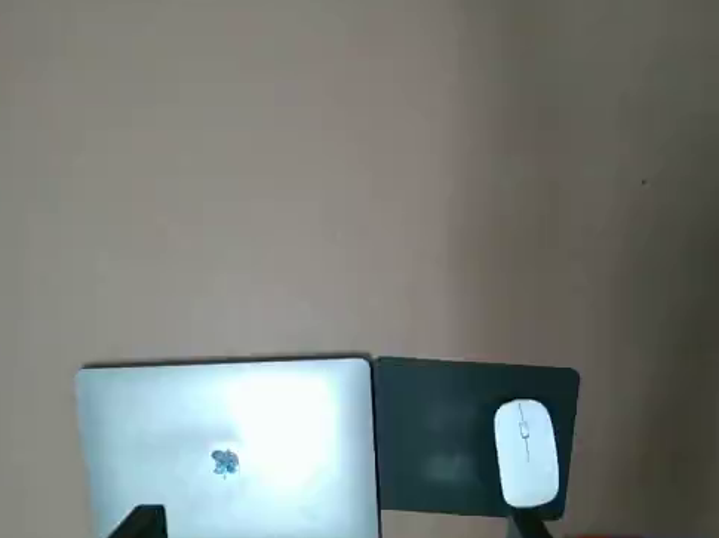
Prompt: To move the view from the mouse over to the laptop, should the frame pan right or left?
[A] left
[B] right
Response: [A] left

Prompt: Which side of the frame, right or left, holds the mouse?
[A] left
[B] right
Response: [B] right

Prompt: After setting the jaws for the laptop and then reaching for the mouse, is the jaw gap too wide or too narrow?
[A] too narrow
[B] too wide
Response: [B] too wide

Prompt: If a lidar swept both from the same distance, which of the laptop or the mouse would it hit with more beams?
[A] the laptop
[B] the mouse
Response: [A] the laptop

